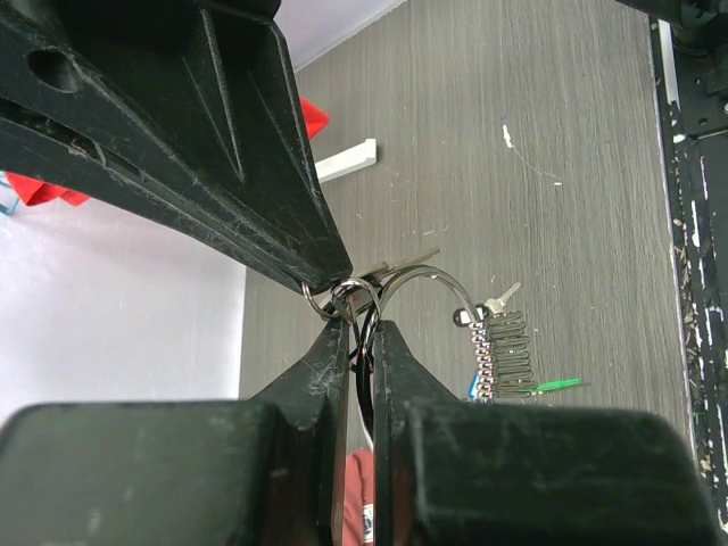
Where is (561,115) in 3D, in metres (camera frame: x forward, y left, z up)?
(0.484, -0.215, 0.175)

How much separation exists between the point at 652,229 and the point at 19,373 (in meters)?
0.81

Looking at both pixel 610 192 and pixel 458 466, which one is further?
pixel 610 192

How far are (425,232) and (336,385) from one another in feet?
1.69

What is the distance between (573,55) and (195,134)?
507mm

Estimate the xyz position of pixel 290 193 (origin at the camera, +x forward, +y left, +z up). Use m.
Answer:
(0.124, 0.020, 0.023)

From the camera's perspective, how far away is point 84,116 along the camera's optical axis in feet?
0.31

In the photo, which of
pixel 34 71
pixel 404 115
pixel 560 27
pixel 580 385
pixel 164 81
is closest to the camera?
pixel 34 71

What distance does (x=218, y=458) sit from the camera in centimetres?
3.3

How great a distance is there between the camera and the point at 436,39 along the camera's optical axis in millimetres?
626

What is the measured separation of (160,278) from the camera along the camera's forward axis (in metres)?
0.78

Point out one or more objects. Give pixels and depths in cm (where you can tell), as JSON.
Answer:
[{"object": "keyring", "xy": [423, 271]}, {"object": "green tag", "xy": [557, 385], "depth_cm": 44.6}, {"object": "ball chain", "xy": [491, 358]}]

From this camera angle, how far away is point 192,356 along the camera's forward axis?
80.8 centimetres

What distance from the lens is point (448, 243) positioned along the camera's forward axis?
561mm

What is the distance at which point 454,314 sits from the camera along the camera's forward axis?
537mm

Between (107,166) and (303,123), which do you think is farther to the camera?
(303,123)

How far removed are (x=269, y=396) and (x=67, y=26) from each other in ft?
0.30

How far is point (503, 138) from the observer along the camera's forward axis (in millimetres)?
530
